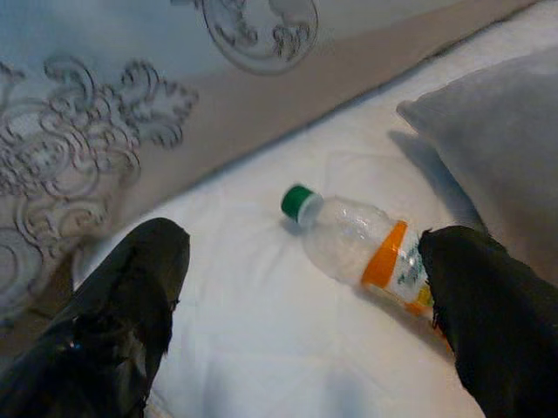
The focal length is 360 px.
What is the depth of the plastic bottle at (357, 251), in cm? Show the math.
Physical span: about 6.8 cm
Opposite edges: (344, 283), (377, 208)
Span in the image = sqrt((377 - 344)^2 + (283 - 208)^2) = 82 px
Distance from the camera = focal length * physical span / span in the image = 360 * 6.8 / 82 = 29.9 cm
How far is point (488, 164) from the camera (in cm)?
28.0
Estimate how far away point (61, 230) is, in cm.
26.8
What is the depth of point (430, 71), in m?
0.526
